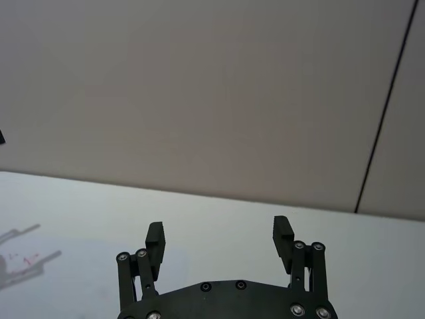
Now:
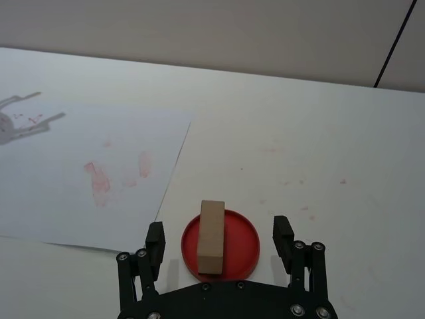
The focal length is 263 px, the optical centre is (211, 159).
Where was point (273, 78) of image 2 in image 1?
[262, 205]
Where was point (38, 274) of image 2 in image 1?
out of view
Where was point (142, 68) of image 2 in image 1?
[139, 196]
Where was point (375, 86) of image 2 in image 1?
[355, 211]
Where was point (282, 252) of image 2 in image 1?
on the gripper
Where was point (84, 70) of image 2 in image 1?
[84, 198]
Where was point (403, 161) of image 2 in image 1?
[396, 305]
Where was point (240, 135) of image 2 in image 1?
[234, 276]
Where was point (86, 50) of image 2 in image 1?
[88, 176]
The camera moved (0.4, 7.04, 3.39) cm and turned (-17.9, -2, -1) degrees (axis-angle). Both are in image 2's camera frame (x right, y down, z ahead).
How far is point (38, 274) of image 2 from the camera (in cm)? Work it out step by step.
In image 1: out of view, so can't triangulate
Depth ~ 20.6 cm
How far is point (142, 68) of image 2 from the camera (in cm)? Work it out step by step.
In image 1: (139, 196)
Lens distortion: small
Without the rotation = (139, 196) rotated by (17.9, 2, 1) degrees = (149, 112)
Parallax in y = 112 - 68 = 44 px
Pixels from centre = 112 - 159 = -47 px
Depth = (focal length * move down - pixels from centre * move ahead) / parallax = (263 * 7.04 - (-47) * 3.39) / 44 = (1851.52 - (-159.33)) / 44 = 2010.85 / 44 = 45.7 cm
